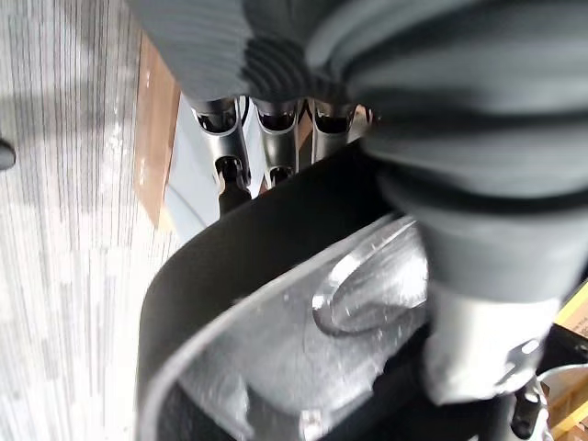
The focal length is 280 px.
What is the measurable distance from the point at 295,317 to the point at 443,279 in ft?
0.218

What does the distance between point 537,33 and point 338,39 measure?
3.1 cm

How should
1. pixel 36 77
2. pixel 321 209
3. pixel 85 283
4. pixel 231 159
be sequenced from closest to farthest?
1. pixel 321 209
2. pixel 231 159
3. pixel 36 77
4. pixel 85 283

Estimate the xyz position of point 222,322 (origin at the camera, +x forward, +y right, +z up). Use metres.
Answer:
(0.089, -0.026, -0.030)

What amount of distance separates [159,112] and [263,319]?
558 mm

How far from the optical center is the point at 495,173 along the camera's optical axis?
0.159ft

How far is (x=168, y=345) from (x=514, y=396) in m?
0.159

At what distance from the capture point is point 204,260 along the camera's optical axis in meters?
0.077

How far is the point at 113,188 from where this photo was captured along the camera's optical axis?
697 millimetres

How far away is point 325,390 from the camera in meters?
0.153

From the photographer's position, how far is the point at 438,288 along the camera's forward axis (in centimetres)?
7.4

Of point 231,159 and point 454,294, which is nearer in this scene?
point 454,294

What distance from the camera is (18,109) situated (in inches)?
19.82

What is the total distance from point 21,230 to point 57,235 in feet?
0.222

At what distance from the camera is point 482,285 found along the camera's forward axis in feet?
0.214

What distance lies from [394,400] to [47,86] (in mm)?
737

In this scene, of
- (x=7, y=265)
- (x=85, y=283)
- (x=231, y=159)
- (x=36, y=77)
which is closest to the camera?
(x=231, y=159)

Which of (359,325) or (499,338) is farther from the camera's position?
(359,325)

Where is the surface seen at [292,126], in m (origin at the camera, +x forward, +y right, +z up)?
(0.126, -0.005, 0.047)

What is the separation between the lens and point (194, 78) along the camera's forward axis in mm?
81

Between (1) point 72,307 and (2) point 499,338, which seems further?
(1) point 72,307

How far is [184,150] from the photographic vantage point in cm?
45.5

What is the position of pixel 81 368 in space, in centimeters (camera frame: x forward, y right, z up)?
(94.2, -76.1, -47.6)
